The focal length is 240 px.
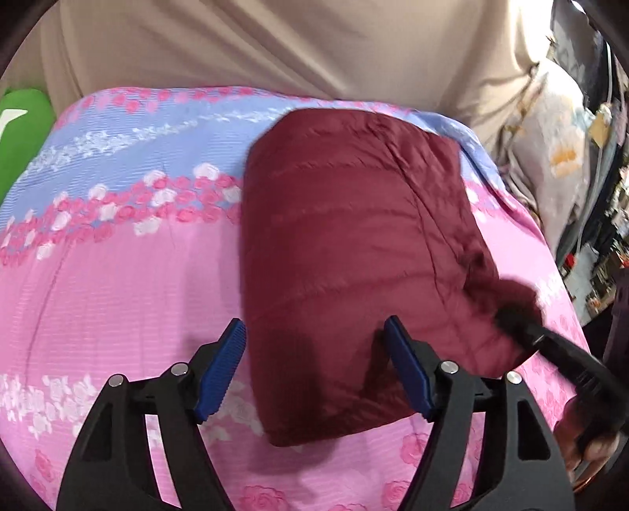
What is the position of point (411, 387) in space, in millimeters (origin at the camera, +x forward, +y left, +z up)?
(76, -37, -48)

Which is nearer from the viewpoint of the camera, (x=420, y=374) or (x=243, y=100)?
(x=420, y=374)

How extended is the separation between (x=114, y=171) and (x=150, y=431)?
1.320 feet

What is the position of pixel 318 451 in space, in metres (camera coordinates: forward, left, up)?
(0.152, -0.004, -0.156)

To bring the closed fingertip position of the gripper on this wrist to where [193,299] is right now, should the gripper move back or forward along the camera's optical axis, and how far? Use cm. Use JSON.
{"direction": "forward", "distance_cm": 8.4}

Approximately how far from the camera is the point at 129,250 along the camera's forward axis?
230 millimetres

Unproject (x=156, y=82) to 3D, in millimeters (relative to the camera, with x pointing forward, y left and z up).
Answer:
(353, 356, 401)

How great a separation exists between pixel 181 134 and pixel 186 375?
17.67 inches

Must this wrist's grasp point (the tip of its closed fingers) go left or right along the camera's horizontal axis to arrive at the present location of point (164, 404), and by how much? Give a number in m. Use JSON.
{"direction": "left", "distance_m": 0.045}

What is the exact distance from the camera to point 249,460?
0.139 m

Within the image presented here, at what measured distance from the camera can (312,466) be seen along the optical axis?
0.142 metres

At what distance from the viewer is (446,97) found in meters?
0.495

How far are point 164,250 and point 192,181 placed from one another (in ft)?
0.437

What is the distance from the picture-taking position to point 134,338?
0.175 m

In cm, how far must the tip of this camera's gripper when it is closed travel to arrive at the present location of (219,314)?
12.1

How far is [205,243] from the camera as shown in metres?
0.259

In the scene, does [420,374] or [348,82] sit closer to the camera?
[420,374]

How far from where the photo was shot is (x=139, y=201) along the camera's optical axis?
28.0cm

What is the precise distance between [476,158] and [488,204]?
0.121 metres

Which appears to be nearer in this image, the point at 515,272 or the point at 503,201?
the point at 515,272

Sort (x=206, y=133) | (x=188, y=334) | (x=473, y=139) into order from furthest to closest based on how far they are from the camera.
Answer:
(x=473, y=139)
(x=206, y=133)
(x=188, y=334)

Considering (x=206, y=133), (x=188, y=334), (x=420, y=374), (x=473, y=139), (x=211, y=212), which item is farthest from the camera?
(x=473, y=139)

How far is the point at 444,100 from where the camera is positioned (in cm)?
50.6

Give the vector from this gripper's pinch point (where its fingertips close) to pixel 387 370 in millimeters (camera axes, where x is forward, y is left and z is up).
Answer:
(-20, -38, -22)

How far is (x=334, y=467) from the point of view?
143 millimetres

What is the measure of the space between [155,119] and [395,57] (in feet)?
1.832

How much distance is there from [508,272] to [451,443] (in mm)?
434
